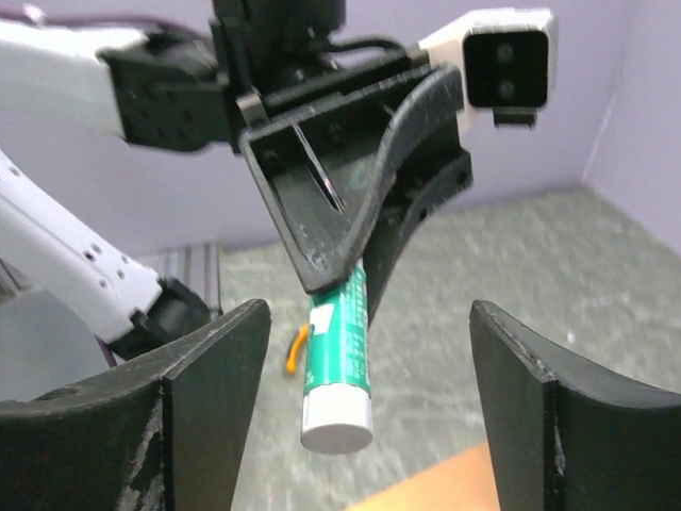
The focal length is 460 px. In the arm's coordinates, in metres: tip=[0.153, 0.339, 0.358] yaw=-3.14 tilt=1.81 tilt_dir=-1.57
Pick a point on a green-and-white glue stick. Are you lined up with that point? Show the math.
Green-and-white glue stick: pixel (337, 415)
Spot straight below the gripper: (370, 311)
Gap right in the picture ≈ -0.007 m
Gap up in the picture ≈ -0.038 m
Picture right, in the arm's axes = (cos(yaw), sin(yaw)) = (cos(-3.14), sin(-3.14)) = (-1.000, -0.002)
Picture up, in the arm's axes = (-sin(yaw), cos(yaw)) = (0.002, -1.000)
Move = gap right × picture right + gap up × picture up = -0.007 × (-1.000, -0.002) + (-0.038) × (0.002, -1.000) = (0.007, 0.038) m
New position = tip + move = (0.153, 0.339) + (0.007, 0.038) = (0.160, 0.377) m
Distance to move = √(0.007² + 0.038²) = 0.039 m
Lined up (within 0.02 m)? 0.039 ≥ 0.02, so no
